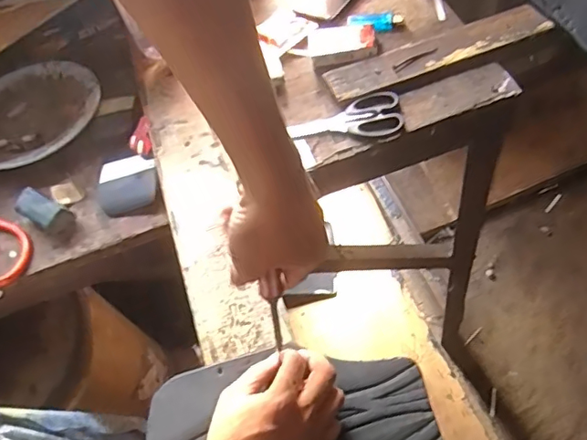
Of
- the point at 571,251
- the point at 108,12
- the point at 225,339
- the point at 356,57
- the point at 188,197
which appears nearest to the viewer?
the point at 225,339

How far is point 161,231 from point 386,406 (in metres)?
0.342

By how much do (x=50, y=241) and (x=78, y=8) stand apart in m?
0.392

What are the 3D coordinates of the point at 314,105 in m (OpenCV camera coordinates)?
(0.031, -0.152, 0.708)

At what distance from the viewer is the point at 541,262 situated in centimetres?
134.7

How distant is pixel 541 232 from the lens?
4.531 ft

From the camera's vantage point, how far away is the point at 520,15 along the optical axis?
2.301 feet

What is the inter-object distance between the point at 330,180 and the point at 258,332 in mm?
238

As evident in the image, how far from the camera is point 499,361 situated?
1.220 m

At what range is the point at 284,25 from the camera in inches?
31.73

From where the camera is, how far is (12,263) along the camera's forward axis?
2.129 feet

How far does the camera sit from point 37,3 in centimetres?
76.9

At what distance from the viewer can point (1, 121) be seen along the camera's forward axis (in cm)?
78.2

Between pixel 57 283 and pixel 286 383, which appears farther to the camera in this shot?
pixel 57 283

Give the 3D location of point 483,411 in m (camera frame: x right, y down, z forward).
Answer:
(0.444, 0.447, 1.182)

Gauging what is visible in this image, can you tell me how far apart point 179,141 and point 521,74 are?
1.257 metres

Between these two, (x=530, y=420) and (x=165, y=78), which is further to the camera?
(x=530, y=420)

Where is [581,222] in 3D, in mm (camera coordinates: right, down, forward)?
(796, 7, 1375)

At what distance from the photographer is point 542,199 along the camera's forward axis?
1.431 m

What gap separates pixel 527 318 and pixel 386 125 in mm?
872

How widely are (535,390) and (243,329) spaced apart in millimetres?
939

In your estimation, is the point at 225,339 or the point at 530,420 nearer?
the point at 225,339

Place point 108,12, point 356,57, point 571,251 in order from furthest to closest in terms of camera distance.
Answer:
point 571,251
point 108,12
point 356,57
